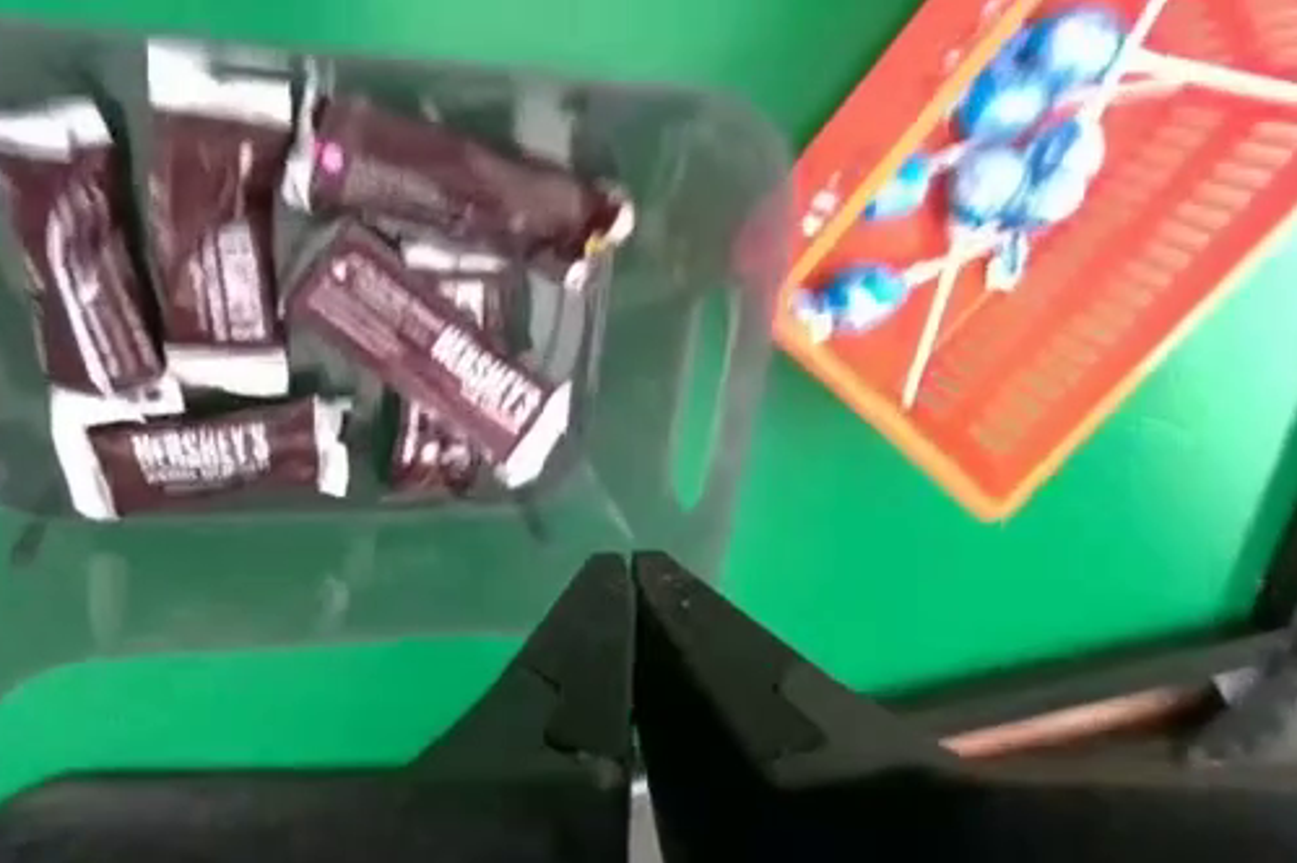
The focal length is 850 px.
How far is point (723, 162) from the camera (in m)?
0.241
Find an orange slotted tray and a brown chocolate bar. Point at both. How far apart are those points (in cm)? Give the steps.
Orange slotted tray: at (1222, 162), depth ≈ 24.2 cm
Brown chocolate bar: at (42, 149), depth ≈ 19.7 cm
Gap in the image plane ≈ 31.4 cm
Depth gap = 24.2 - 19.7 = 4.5 cm
Total distance = sqrt(gap in the image plane^2 + depth gap^2) = sqrt(31.4^2 + 4.5^2) = 31.7 cm
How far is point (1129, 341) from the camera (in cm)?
24.1
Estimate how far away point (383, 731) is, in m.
0.302
